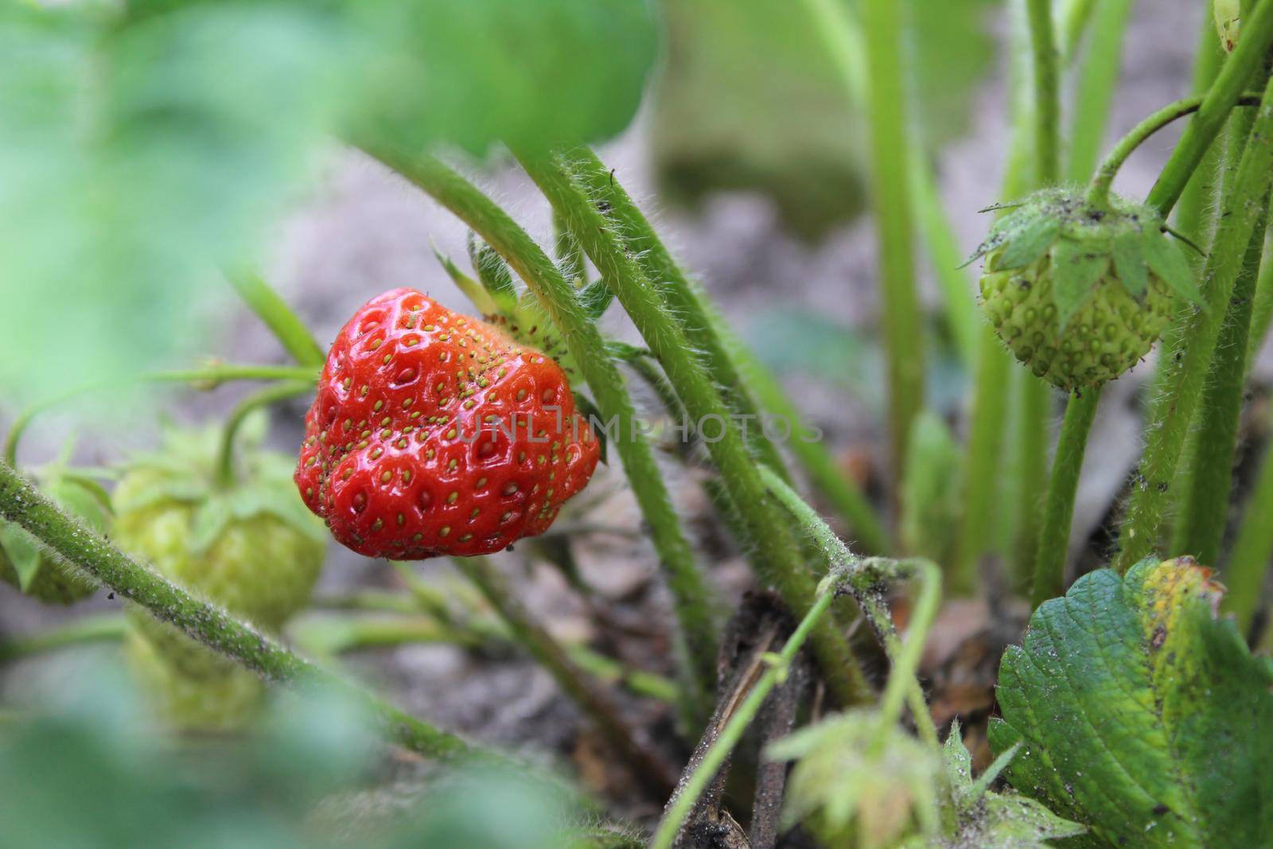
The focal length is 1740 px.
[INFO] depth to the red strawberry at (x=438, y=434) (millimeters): 174
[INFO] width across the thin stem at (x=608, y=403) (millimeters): 3
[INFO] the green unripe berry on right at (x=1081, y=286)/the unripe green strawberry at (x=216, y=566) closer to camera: green unripe berry on right
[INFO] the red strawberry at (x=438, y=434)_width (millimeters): 29
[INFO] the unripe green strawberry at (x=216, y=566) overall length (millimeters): 37
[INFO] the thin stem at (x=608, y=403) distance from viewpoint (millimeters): 179
